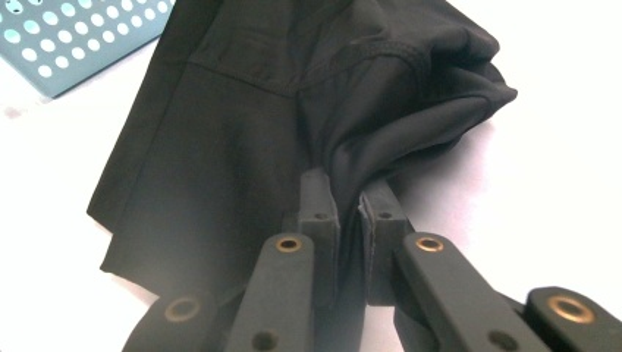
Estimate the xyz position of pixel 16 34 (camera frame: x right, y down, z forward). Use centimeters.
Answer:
(-22.5, -10.8, 24.3)

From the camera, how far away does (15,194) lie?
8.50 inches

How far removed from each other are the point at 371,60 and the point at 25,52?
0.286m

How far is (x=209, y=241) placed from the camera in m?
0.156

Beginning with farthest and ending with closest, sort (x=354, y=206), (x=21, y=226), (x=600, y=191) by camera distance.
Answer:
(x=21, y=226) → (x=600, y=191) → (x=354, y=206)

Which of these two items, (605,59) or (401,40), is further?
(605,59)

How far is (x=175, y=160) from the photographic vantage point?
0.173 meters

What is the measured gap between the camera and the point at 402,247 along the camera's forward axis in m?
0.071

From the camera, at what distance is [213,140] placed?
17.0cm

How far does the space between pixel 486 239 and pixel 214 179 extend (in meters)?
0.135

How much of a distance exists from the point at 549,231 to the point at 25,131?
0.368m

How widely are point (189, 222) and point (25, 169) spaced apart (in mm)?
163

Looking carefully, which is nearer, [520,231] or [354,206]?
[354,206]

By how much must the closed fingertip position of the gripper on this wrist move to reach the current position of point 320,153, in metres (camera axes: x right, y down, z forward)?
(-0.005, -0.016, 0.017)

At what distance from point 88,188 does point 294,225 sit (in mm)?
186

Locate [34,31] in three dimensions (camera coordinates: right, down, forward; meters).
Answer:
(-0.217, -0.113, 0.249)

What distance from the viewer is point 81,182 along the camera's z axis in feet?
0.696

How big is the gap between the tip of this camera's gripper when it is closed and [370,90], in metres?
0.040

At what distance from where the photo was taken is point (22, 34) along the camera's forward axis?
0.245 meters

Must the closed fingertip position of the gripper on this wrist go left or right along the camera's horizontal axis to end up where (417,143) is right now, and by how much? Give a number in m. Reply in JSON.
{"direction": "right", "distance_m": 0.029}

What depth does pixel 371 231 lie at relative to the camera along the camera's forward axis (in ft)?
0.261

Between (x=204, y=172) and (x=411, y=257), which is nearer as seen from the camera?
(x=411, y=257)

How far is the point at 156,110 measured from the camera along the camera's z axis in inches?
7.27

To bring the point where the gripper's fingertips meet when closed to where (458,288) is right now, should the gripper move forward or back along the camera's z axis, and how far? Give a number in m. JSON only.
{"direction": "back", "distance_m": 0.056}

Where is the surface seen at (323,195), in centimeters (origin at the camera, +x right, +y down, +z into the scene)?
(0.4, 0.6, 9.1)

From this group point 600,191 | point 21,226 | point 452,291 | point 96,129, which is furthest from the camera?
point 96,129
